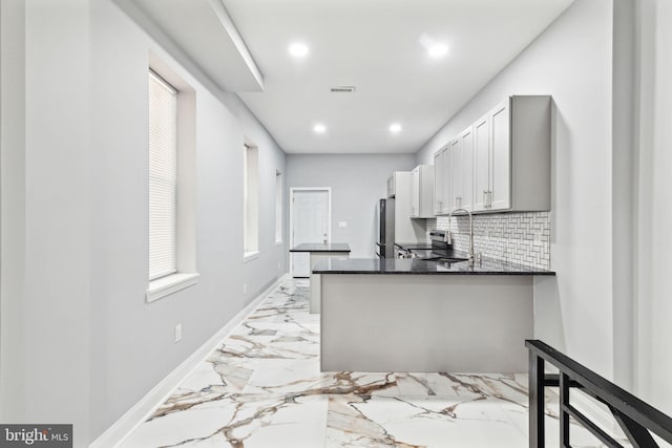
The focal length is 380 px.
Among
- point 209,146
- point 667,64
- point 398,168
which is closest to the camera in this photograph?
point 667,64

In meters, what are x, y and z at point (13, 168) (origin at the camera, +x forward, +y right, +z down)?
(1.37, -1.18, -0.20)

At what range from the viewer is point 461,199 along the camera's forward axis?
3.88 meters

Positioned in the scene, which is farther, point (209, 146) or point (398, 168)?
point (398, 168)

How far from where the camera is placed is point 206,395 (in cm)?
255

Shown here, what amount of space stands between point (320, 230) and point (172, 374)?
18.2 feet

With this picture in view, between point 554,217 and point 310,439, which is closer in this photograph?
point 310,439

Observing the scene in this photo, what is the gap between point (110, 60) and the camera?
197cm

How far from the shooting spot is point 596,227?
2.22 meters

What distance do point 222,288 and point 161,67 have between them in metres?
2.08

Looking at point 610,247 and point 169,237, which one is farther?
point 169,237

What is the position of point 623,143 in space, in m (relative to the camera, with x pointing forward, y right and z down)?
(2.10, 1.61, -0.45)

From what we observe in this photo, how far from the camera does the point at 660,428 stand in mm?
695

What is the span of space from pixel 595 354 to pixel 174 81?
3.44 meters

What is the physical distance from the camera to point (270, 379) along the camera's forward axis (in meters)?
2.82

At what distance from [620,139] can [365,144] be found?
5.12m

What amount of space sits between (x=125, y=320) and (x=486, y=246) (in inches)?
135

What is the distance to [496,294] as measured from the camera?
9.71 ft

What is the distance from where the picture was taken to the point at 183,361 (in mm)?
2863

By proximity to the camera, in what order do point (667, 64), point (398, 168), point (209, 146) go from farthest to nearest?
point (398, 168), point (209, 146), point (667, 64)

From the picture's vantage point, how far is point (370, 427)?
7.07 ft

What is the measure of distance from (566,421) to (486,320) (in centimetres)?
197

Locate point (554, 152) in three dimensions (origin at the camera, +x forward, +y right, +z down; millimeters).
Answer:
(2693, 1572, -513)
